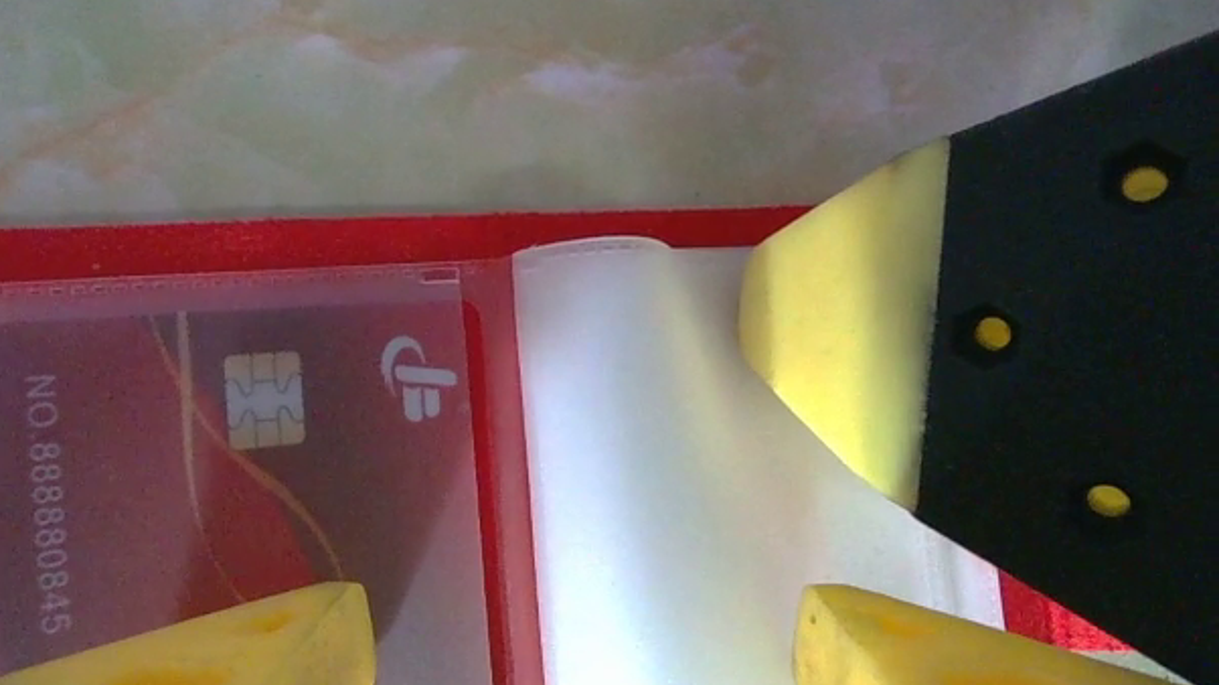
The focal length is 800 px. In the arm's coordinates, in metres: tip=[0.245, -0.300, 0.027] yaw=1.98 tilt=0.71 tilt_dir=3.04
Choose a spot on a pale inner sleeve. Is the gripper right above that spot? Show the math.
Pale inner sleeve: pixel (673, 529)
Spot straight below the gripper: (562, 565)
Offset right in the image ≈ 0.015 m
Offset up in the image ≈ 0.003 m
Image right, in the arm's axes = (cos(yaw), sin(yaw)) = (cos(1.98), sin(1.98)) = (-0.398, 0.917)
Image up, in the arm's axes = (-sin(yaw), cos(yaw)) = (-0.917, -0.398)
Move = offset right × image right + offset up × image up = 0.015 × (-0.398, 0.917) + 0.003 × (-0.917, -0.398) = (-0.009, 0.013) m
New position = tip + move = (0.245, -0.300) + (-0.009, 0.013) = (0.236, -0.287) m
Distance to move = √((-0.009)² + 0.013²) = 0.016 m
Lined up (within 0.02 m)? 0.016 < 0.02, so yes
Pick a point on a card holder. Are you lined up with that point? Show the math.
Card holder: pixel (227, 246)
Spot straight below the gripper: (562, 565)
Offset right in the image ≈ -0.041 m
Offset up in the image ≈ 0.039 m
Image right, in the arm's axes = (cos(yaw), sin(yaw)) = (cos(1.98), sin(1.98)) = (-0.398, 0.917)
Image up, in the arm's axes = (-sin(yaw), cos(yaw)) = (-0.917, -0.398)
Move = offset right × image right + offset up × image up = -0.041 × (-0.398, 0.917) + 0.039 × (-0.917, -0.398) = (-0.019, -0.053) m
New position = tip + move = (0.245, -0.300) + (-0.019, -0.053) = (0.226, -0.353) m
Distance to move = √((-0.019)² + (-0.053)²) = 0.056 m
Lined up (within 0.02 m)? 0.056 ≥ 0.02, so no
